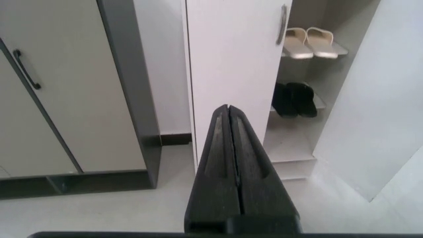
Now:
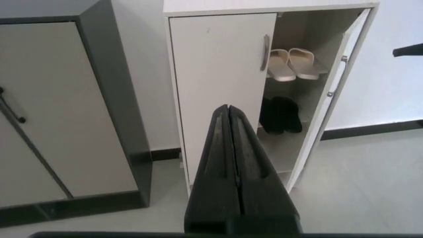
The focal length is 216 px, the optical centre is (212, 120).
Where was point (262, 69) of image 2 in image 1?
[277, 43]
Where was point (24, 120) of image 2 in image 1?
[39, 87]
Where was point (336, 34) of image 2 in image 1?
[359, 11]
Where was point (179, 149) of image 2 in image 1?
[189, 134]
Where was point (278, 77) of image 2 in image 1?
[294, 54]
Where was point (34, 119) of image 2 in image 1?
[49, 88]
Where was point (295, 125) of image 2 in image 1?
[309, 110]
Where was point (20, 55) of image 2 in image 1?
[37, 18]
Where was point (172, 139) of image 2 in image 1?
[183, 124]
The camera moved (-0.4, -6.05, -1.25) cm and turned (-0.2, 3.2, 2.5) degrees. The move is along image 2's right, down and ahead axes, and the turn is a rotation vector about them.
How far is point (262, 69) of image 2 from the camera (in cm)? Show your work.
Match in image 1: (277, 43)
Lens distortion: small
Without the rotation = (277, 43) rotated by (0.2, -3.2, -2.5) degrees = (261, 41)
Shift in y = 41 - 69 = -28 px
Pixels from centre = 41 - 120 = -79 px
Depth = (focal length * move down - pixels from centre * move ahead) / shift = (216 * (-6.05) - (-79) * (-1.25)) / (-28) = (-1306.8 - 98.75) / (-28) = -1405.55 / (-28) = 50.2 cm
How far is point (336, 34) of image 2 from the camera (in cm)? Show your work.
Match in image 1: (359, 11)
Lens distortion: small
Without the rotation = (359, 11) rotated by (0.2, -3.2, -2.5) degrees = (338, 8)
Shift in y = 8 - 34 = -26 px
Pixels from centre = 8 - 120 = -112 px
Depth = (focal length * move down - pixels from centre * move ahead) / shift = (216 * (-6.05) - (-112) * (-1.25)) / (-26) = (-1306.8 - 140) / (-26) = -1446.8 / (-26) = 55.6 cm
